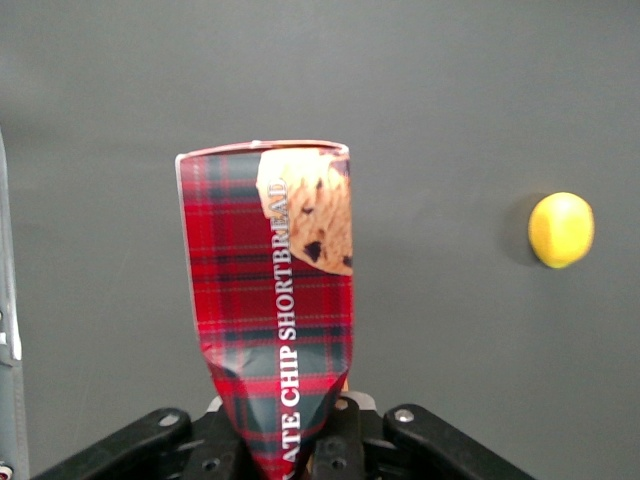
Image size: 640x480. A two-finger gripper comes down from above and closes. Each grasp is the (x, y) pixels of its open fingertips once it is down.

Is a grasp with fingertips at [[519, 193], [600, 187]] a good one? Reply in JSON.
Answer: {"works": false, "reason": "slips"}

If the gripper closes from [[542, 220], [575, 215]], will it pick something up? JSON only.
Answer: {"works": false, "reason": "too_narrow"}

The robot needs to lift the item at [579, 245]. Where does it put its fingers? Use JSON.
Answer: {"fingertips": [[526, 253], [591, 201]]}

